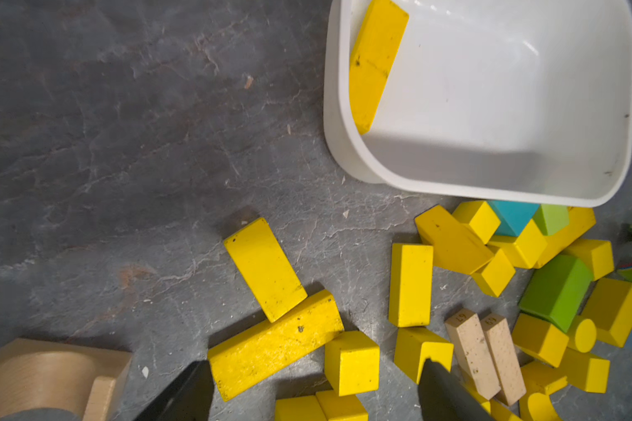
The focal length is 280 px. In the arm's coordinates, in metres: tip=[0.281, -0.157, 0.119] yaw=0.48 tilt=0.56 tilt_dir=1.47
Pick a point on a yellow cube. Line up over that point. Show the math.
Yellow cube: at (351, 362)
Going straight down, the gripper lands at: (265, 302)
Error right in the picture ≈ 0.056 m
Error up in the picture ≈ -0.040 m
Picture right, in the arm's axes = (cos(yaw), sin(yaw)) = (cos(0.48), sin(0.48)) = (0.887, 0.462)
Picture up, in the arm's axes = (-sin(yaw), cos(yaw)) = (-0.462, 0.887)
Move = error right × picture right + error up × picture up = 0.056 × (0.887, 0.462) + (-0.040) × (-0.462, 0.887) = (0.068, -0.010) m
New position = tip + move = (0.281, -0.157) + (0.068, -0.010) = (0.349, -0.167) m
Distance to move = √(0.068² + (-0.010)²) = 0.069 m
Already lined up (within 0.02 m)? 0.069 ≥ 0.02, so no
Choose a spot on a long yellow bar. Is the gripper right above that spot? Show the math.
Long yellow bar: at (276, 343)
Going straight down, the gripper lands at: (265, 302)
Error right in the picture ≈ 0.007 m
Error up in the picture ≈ -0.027 m
Picture right, in the arm's axes = (cos(yaw), sin(yaw)) = (cos(0.48), sin(0.48)) = (0.887, 0.462)
Picture up, in the arm's axes = (-sin(yaw), cos(yaw)) = (-0.462, 0.887)
Move = error right × picture right + error up × picture up = 0.007 × (0.887, 0.462) + (-0.027) × (-0.462, 0.887) = (0.019, -0.021) m
New position = tip + move = (0.281, -0.157) + (0.019, -0.021) = (0.300, -0.178) m
Distance to move = √(0.019² + (-0.021)²) = 0.028 m
Lined up (within 0.02 m)? 0.028 ≥ 0.02, so no
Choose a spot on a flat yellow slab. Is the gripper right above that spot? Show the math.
Flat yellow slab: at (264, 268)
Going straight down, the gripper lands at: (265, 302)
Error right in the picture ≈ -0.001 m
Error up in the picture ≈ 0.021 m
Picture right, in the arm's axes = (cos(yaw), sin(yaw)) = (cos(0.48), sin(0.48)) = (0.887, 0.462)
Picture up, in the arm's axes = (-sin(yaw), cos(yaw)) = (-0.462, 0.887)
Move = error right × picture right + error up × picture up = -0.001 × (0.887, 0.462) + 0.021 × (-0.462, 0.887) = (-0.011, 0.018) m
New position = tip + move = (0.281, -0.157) + (-0.011, 0.018) = (0.270, -0.139) m
Distance to move = √((-0.011)² + 0.018²) = 0.021 m
Lined up (within 0.02 m)? 0.021 ≥ 0.02, so no
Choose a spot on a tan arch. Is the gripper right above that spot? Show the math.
Tan arch: at (44, 383)
Going straight down, the gripper lands at: (265, 302)
Error right in the picture ≈ -0.119 m
Error up in the picture ≈ -0.030 m
Picture right, in the arm's axes = (cos(yaw), sin(yaw)) = (cos(0.48), sin(0.48)) = (0.887, 0.462)
Picture up, in the arm's axes = (-sin(yaw), cos(yaw)) = (-0.462, 0.887)
Move = error right × picture right + error up × picture up = -0.119 × (0.887, 0.462) + (-0.030) × (-0.462, 0.887) = (-0.092, -0.082) m
New position = tip + move = (0.281, -0.157) + (-0.092, -0.082) = (0.189, -0.239) m
Distance to move = √((-0.092)² + (-0.082)²) = 0.123 m
Lined up (within 0.02 m)? 0.123 ≥ 0.02, so no
